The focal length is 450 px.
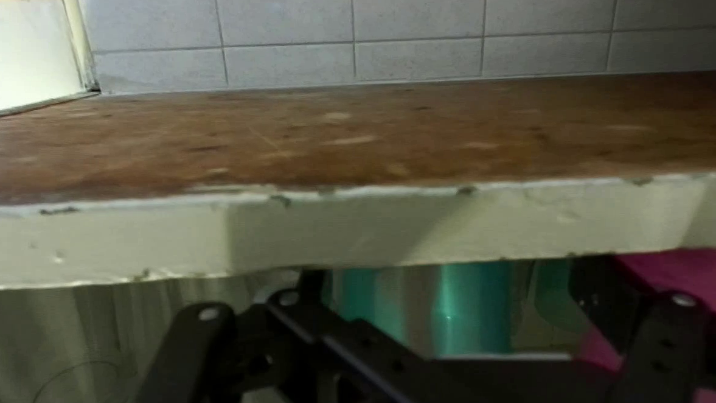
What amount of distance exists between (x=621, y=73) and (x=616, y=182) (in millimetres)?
333

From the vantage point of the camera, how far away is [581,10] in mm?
364

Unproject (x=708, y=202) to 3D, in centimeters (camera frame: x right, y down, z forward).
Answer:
(8.9, 0.0, 11.2)

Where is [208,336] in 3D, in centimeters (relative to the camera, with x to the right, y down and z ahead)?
(-3.3, 3.0, 9.9)

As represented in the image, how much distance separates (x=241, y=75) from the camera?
0.37m

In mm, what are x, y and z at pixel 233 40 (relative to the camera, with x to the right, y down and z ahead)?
(-99, -129, 360)

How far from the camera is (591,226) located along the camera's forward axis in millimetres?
113

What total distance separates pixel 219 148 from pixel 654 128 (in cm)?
16.1

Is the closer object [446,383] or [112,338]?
[446,383]

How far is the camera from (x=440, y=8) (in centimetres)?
35.8

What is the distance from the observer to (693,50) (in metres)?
0.38

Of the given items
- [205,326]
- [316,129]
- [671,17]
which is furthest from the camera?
[671,17]

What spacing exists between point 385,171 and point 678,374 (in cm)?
7.8

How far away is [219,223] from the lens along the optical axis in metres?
0.11

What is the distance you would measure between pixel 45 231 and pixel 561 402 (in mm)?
120

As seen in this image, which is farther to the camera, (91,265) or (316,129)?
(316,129)

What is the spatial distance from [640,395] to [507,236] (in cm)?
4.7

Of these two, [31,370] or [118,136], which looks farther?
[31,370]

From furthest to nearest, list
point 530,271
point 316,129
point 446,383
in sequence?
point 530,271 → point 316,129 → point 446,383

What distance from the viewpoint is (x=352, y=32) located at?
36.1 centimetres

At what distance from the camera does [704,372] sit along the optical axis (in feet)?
0.37

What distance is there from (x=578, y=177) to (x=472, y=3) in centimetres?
29.1

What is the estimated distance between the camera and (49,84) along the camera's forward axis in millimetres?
378
